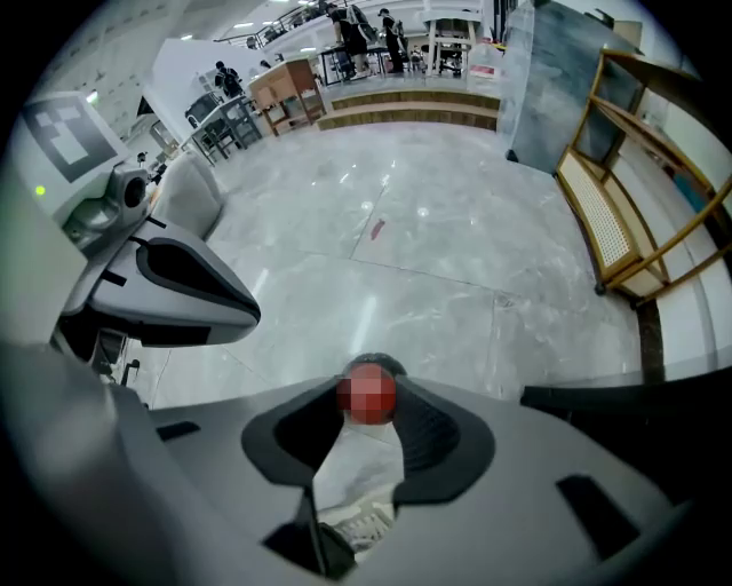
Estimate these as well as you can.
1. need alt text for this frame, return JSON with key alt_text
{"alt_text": "Fisheye wrist view of a gripper with a pixelated red object between its dark-padded fingers, above a shiny grey floor with furniture and people in the background"}
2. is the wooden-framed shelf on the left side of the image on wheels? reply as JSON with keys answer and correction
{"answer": "The shelf appears to have wheels at its base", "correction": "The wooden-framed shelf is on the right side of the image, not the left"}
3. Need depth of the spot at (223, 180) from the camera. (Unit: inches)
The camera depth at the spot at (223, 180) is 53.6in.
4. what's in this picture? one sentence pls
A fisheye view of a gripper with a round red object at its fingertips, over a glossy marble-look floor in a large room with wooden steps, a shelf on the right and people in the back.
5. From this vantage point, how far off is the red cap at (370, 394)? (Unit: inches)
From the viewpoint of this photo, the red cap at (370, 394) is 3.8in away.
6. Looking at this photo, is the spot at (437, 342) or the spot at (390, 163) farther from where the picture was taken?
Ranking the spot at (437, 342) and the spot at (390, 163) by depth, the farther comes out as the spot at (390, 163).
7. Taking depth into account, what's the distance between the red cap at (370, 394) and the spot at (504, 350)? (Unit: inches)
The straight-line distance between the red cap at (370, 394) and the spot at (504, 350) is 15.2in.
